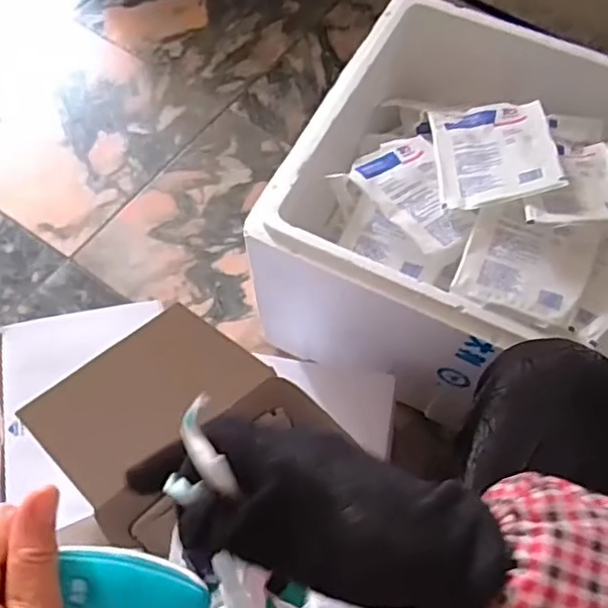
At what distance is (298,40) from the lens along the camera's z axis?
120.7cm

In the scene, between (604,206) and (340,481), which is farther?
(604,206)

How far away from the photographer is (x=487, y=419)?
0.480 metres

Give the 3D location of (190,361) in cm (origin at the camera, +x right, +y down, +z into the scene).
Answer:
(-9.3, 4.7, 52.2)

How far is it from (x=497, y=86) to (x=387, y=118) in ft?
0.516

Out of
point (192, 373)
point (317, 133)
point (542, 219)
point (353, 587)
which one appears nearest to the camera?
point (353, 587)

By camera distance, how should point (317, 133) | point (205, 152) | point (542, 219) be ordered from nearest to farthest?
point (542, 219) < point (317, 133) < point (205, 152)

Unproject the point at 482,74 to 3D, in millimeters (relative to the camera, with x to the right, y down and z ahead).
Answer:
(249, -319, 896)

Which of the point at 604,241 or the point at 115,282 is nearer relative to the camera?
the point at 604,241

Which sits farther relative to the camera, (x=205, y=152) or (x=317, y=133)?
(x=205, y=152)

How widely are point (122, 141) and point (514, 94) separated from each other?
647 mm

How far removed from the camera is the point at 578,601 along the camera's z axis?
242 mm

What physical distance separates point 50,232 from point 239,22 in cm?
54.7

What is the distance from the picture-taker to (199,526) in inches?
11.11

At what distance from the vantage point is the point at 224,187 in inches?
42.13

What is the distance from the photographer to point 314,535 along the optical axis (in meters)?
0.260

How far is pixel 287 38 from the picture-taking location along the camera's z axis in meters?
1.213

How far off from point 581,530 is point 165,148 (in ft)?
3.249

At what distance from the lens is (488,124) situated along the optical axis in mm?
746

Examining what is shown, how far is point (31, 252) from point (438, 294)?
2.238 feet

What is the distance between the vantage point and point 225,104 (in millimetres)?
1148

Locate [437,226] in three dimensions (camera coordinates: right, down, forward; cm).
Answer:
(14.4, -8.3, 68.7)

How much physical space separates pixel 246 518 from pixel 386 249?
1.601ft
